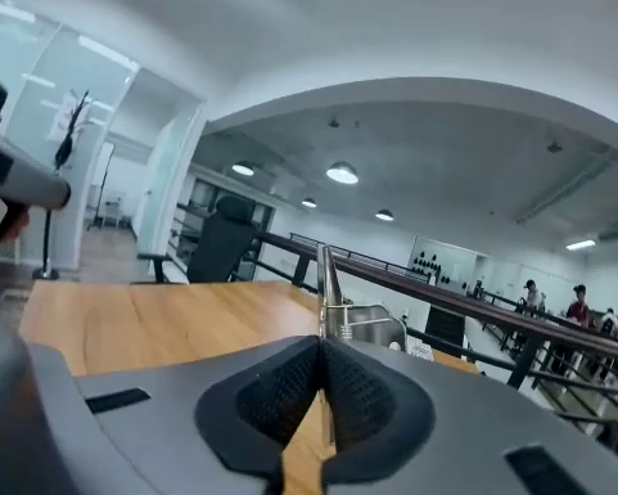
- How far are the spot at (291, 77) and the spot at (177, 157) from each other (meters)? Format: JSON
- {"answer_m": 1.83}
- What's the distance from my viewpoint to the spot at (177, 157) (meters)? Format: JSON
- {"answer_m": 2.29}
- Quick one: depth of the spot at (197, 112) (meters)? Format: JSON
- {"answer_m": 2.25}
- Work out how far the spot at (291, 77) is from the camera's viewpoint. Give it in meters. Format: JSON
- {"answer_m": 1.60}
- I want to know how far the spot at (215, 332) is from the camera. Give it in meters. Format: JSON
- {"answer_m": 0.45}
